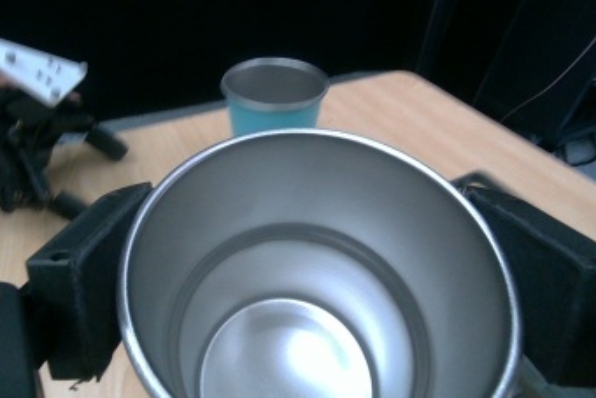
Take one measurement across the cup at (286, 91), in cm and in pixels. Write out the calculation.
True size ≈ 8.2 cm
Edge pixels: (226, 99), (327, 87)
Size in the image = √((327 - 226)² + (99 - 87)²) = 102 px
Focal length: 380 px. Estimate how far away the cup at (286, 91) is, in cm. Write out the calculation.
Distance from the camera = focal length · true size / size in the image = 380 · 8.2 / 102 = 30.5 cm
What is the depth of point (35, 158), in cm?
30.8
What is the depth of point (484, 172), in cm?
39.6
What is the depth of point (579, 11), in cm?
109.5
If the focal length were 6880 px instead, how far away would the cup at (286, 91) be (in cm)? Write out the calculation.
Distance from the camera = focal length · true size / size in the image = 6880 · 8.2 / 102 = 553.1 cm
